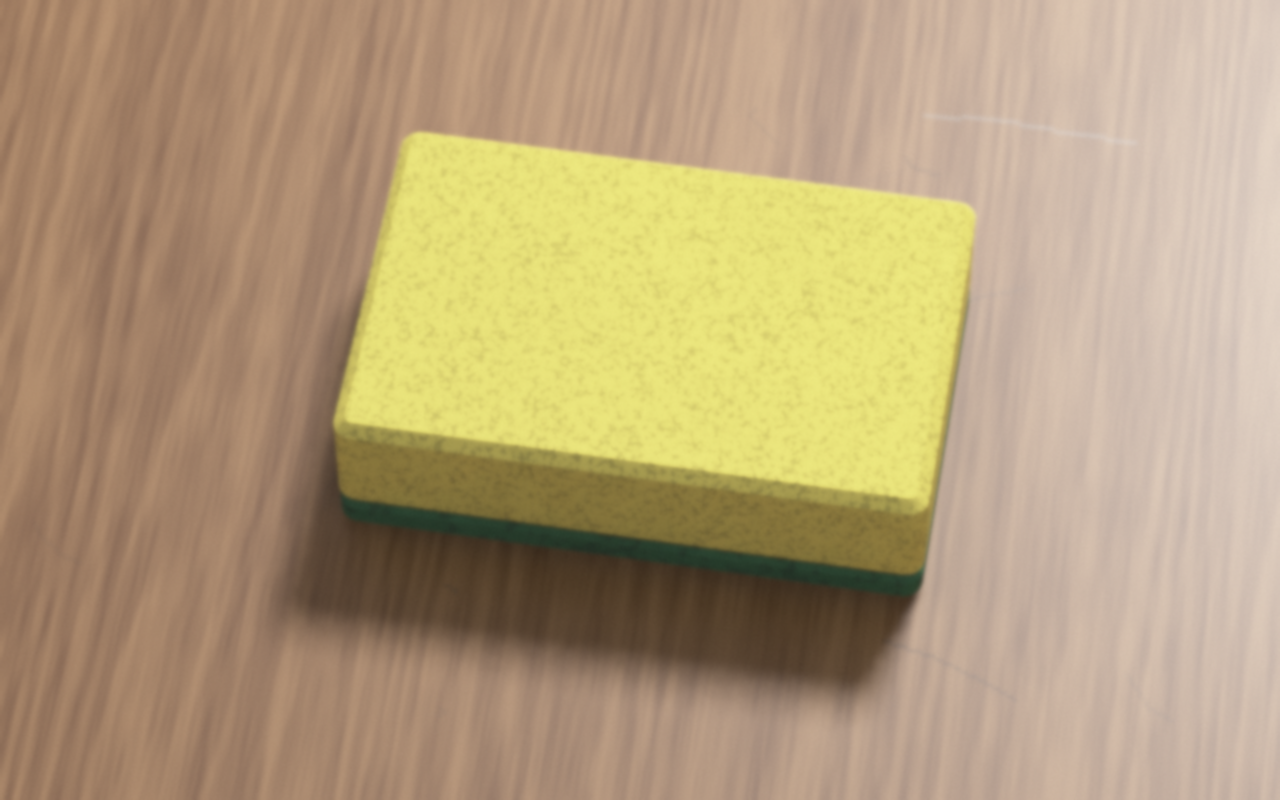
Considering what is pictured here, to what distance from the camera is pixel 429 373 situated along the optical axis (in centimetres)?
90.9

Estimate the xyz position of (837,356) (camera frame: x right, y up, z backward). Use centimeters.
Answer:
(3.4, 0.7, -91.0)

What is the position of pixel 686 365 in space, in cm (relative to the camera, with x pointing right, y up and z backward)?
(0.8, 0.6, -91.0)

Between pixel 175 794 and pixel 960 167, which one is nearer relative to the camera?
pixel 175 794

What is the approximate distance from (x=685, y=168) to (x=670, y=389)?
48 mm

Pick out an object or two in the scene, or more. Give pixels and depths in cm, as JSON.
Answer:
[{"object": "sponge", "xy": [657, 363], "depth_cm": 91.0}]

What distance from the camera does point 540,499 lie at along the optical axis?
35.80 inches

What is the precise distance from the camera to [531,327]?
0.914 metres

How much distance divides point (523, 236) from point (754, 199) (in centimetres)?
4.1

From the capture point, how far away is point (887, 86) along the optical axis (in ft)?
3.215

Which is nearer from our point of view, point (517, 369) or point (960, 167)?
point (517, 369)

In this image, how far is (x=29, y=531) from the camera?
3.035ft

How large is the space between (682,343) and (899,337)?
37 mm

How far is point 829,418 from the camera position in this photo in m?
0.903

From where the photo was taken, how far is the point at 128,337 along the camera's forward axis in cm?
94.9

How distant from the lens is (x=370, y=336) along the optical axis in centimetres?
91.3
